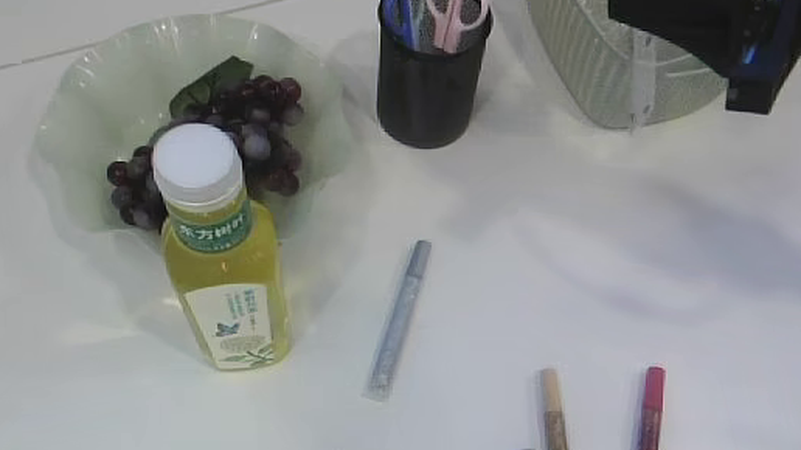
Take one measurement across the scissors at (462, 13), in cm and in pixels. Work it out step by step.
True span ≈ 4.2 cm
Endpoints: (430, 13), (486, 13)
Apparent span = 486 - 430 = 56 px
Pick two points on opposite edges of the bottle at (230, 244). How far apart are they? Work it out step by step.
True span ≈ 6.1 cm
Endpoints: (163, 253), (277, 239)
Apparent span = √((277 - 163)² + (253 - 239)²) = 115 px
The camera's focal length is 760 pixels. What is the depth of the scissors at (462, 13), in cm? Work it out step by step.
Depth = focal length · true span / apparent span = 760 · 4.2 / 56 = 57.0 cm
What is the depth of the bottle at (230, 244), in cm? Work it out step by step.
Depth = focal length · true span / apparent span = 760 · 6.1 / 115 = 40.3 cm
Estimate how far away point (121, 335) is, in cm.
53.1
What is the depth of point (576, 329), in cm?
56.5
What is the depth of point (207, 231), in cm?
38.4
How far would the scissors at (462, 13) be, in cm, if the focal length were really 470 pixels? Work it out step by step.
Depth = focal length · true span / apparent span = 470 · 4.2 / 56 = 35.2 cm
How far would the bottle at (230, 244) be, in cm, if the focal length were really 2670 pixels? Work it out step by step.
Depth = focal length · true span / apparent span = 2670 · 6.1 / 115 = 141.6 cm
